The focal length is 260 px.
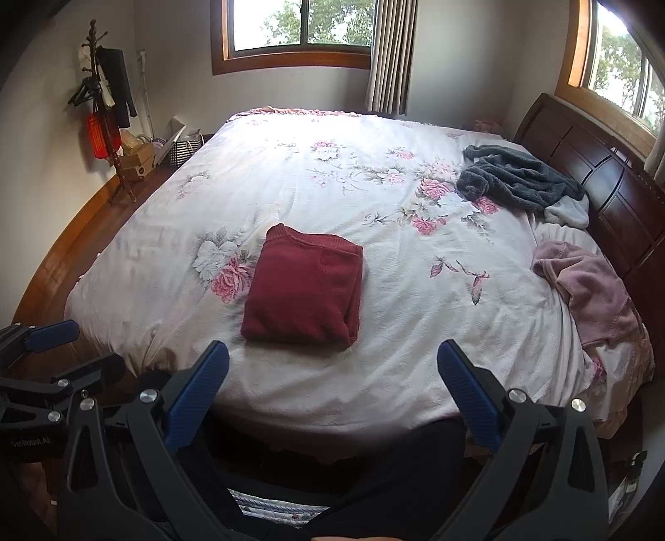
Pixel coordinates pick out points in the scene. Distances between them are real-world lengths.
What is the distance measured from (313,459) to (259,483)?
0.354 meters

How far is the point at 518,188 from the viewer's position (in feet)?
2.575

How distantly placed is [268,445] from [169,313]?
0.493 metres

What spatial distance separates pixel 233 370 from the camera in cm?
43.1

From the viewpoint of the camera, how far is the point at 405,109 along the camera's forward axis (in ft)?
5.313

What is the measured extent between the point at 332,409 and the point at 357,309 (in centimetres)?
20.3

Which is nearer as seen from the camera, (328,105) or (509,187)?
(509,187)

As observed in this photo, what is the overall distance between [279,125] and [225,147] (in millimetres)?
342

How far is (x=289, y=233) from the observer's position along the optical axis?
0.624 metres

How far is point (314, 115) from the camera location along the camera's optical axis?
1329mm

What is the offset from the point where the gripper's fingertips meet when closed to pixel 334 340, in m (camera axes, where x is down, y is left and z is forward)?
(0.091, 0.001, 0.331)

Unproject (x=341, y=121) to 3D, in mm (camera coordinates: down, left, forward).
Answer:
(-869, -40, 1286)

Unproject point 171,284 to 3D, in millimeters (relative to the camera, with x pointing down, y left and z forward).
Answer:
(30, 403, 534)

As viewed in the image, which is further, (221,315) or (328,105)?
(328,105)

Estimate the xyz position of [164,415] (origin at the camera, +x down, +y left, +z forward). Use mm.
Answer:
(52, 61, 65)

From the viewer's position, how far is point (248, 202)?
0.778 meters

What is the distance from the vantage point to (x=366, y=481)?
13.06 inches

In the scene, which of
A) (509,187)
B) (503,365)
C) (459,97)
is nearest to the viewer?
(503,365)

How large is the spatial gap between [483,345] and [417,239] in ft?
1.120

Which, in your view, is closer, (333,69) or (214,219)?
(214,219)

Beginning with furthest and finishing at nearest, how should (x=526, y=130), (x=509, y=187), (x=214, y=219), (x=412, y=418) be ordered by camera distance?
(x=526, y=130) → (x=509, y=187) → (x=214, y=219) → (x=412, y=418)

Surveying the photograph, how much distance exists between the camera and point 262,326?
0.466 m

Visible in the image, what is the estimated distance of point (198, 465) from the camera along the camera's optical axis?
0.291m

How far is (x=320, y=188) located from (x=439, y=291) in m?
0.546

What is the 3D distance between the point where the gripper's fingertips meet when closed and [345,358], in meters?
0.355

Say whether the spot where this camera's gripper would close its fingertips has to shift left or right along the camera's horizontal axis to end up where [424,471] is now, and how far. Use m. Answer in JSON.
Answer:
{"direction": "right", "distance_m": 0.142}

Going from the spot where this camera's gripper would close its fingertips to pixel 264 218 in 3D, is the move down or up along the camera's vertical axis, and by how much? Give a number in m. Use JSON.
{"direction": "up", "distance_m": 0.194}
